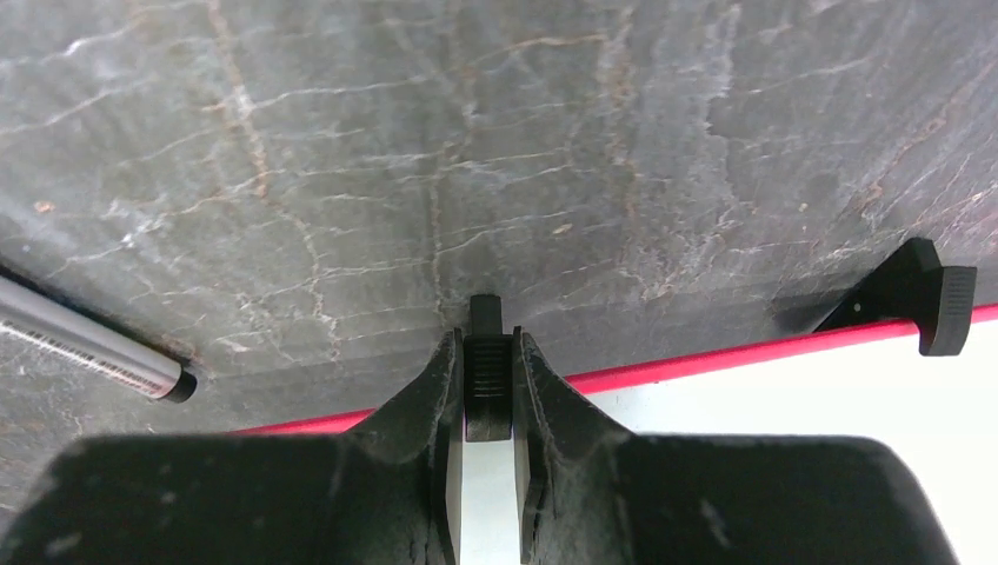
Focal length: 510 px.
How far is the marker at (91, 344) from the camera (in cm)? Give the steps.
Actual size: about 1.0 cm
Opposite edges: (81, 365), (101, 325)
Apparent size = sqrt((101 - 81)^2 + (365 - 325)^2) = 45 px
Distance from the camera = focal length * actual size / apparent size = 510 * 1.0 / 45 = 11.3 cm
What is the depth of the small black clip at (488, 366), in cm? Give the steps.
Actual size: about 4.0 cm
Opposite edges: (488, 296), (488, 440)
Apparent size = 440 - 296 = 144 px
Distance from the camera = focal length * actual size / apparent size = 510 * 4.0 / 144 = 14.2 cm
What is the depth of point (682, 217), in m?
0.139
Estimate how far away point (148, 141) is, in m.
0.089
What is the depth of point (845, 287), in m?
0.196
